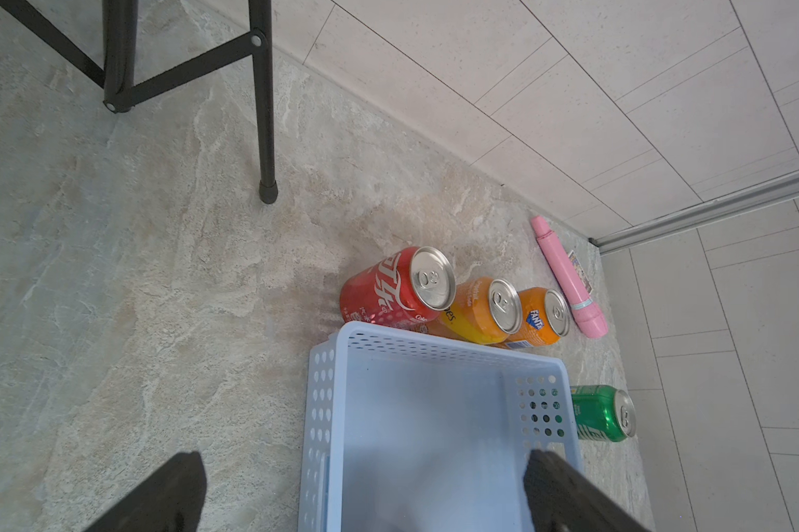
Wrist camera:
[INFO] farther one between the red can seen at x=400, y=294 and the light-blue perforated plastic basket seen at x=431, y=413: light-blue perforated plastic basket
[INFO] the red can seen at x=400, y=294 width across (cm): 6.0
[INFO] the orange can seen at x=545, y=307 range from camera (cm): 38.7
